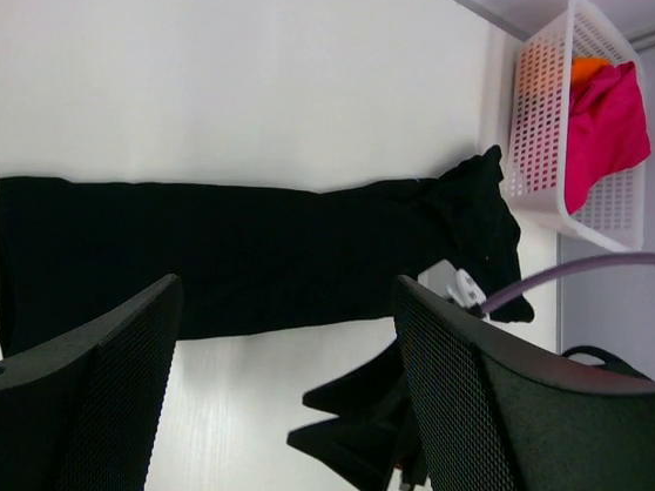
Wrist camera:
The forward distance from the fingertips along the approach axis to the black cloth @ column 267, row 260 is 19cm.
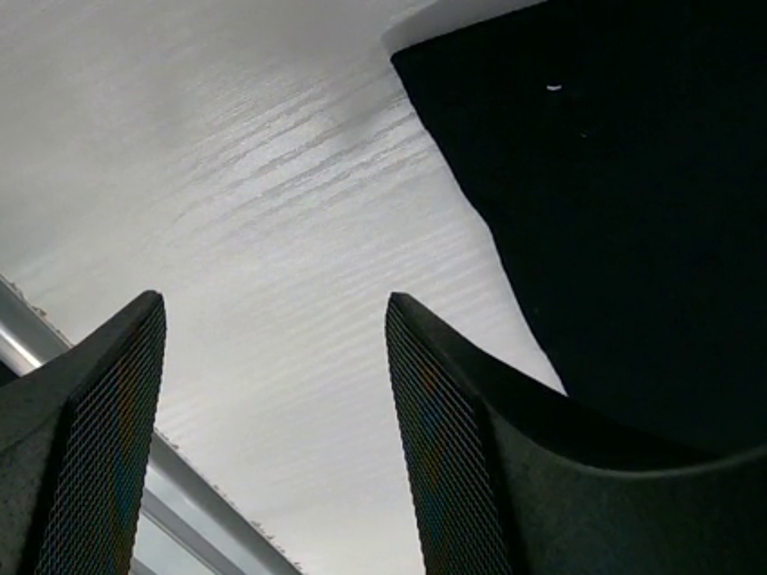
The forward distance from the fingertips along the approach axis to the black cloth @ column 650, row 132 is 4cm.
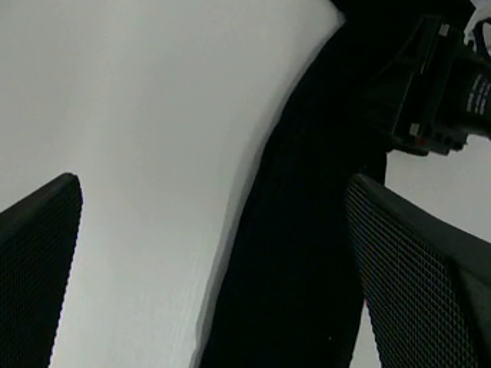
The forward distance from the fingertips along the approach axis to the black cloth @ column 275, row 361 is 6cm.
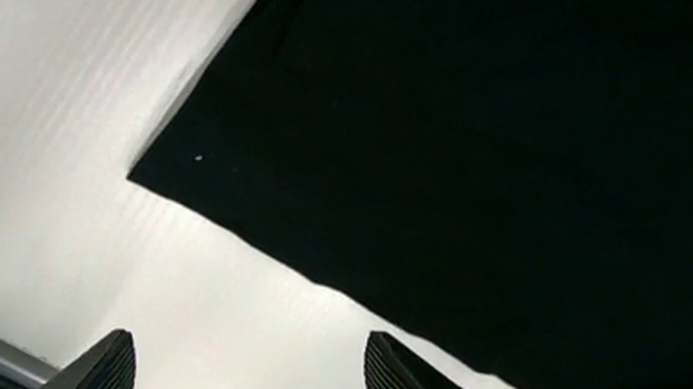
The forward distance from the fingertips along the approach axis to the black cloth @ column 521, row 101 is 16cm.
